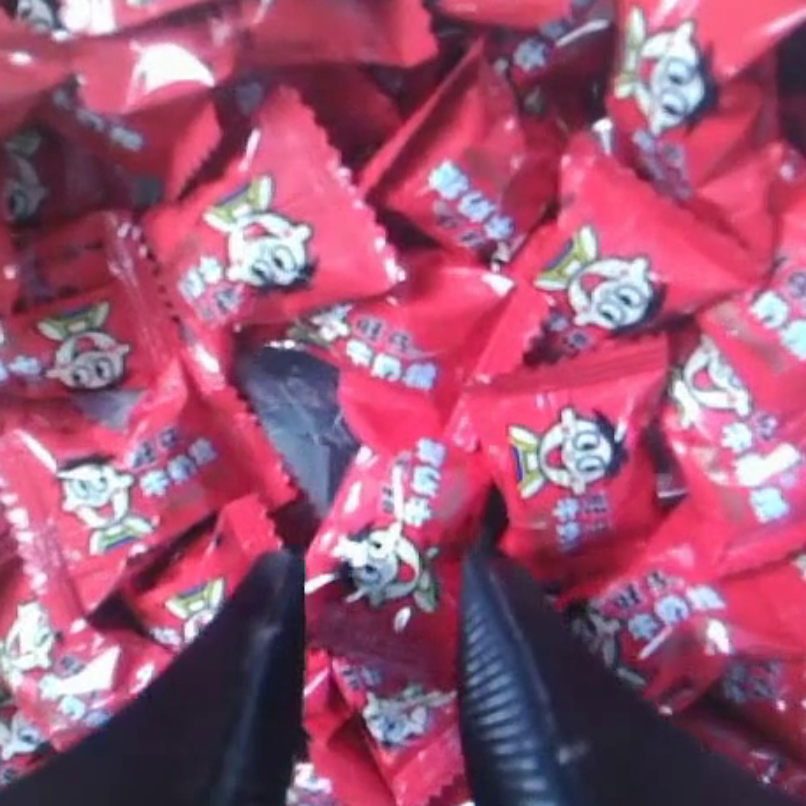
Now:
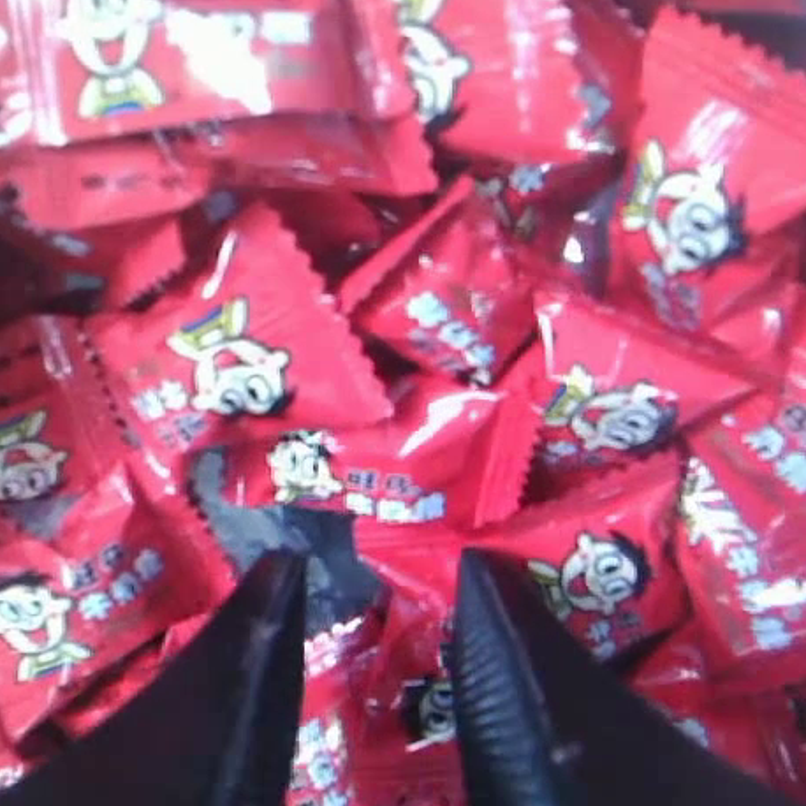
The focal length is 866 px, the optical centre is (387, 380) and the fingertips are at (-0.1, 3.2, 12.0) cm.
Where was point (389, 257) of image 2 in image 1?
[409, 130]
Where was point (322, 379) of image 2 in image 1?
[342, 251]
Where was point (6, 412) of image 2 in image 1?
[74, 300]
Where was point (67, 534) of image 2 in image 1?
[131, 424]
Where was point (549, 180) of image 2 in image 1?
[549, 56]
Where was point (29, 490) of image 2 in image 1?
[97, 378]
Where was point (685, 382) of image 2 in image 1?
[671, 256]
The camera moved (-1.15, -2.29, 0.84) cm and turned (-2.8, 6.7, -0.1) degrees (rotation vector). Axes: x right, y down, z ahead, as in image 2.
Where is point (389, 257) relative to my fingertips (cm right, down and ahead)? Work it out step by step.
In image 1: (409, 130)
Lens distortion: small
With the camera's turn undone = (409, 130) rotated by (2.8, -6.7, 0.1) degrees = (308, 82)
Disparity in y = 82 − 257 = -175 px
Pixels from centre = 82 − 380 = -298 px
Depth = (focal length × move down − pixels from centre × move ahead) / disparity = (866 × (-2.29) − (-298) × 0.84) / (-175) = (-1983.14 − (-250.32)) / (-175) = -1732.82 / (-175) = 9.9 cm
Right of the camera = (x − centre x) × depth / focal length = (389 − 387) × 9.9 / 866 = 0.0 cm
Down from the camera = (y − centre y) × depth / focal length = (257 − 380) × 9.9 / 866 = -1.4 cm
From the fingertips = (right, down, depth) − fingertips = (0.0, -1.4, 9.9) − (-0.1, 3.2, 12.0) = (0.1, -4.6, -2.1) cm
Would closing now pinch that exact spot? no
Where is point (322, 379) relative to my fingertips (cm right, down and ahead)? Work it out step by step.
In image 1: (342, 251)
Lens distortion: small
With the camera's turn undone = (342, 251) rotated by (2.8, -6.7, 0.1) degrees = (239, 205)
Disparity in y = 205 − 379 = -174 px
Pixels from centre = 205 − 380 = -175 px
Depth = (focal length × move down − pixels from centre × move ahead) / disparity = (866 × (-2.29) − (-175) × 0.84) / (-174) = (-1983.14 − (-147)) / (-174) = -1836.14 / (-174) = 10.6 cm
Right of the camera = (x − centre x) × depth / focal length = (322 − 387) × 10.6 / 866 = -0.8 cm
Down from the camera = (y − centre y) × depth / focal length = (379 − 380) × 10.6 / 866 = 0.0 cm
From the fingertips = (right, down, depth) − fingertips = (-0.8, 0.0, 10.6) − (-0.1, 3.2, 12.0) = (-0.7, -3.2, -1.4) cm
Would closing now pinch that exact spot? no
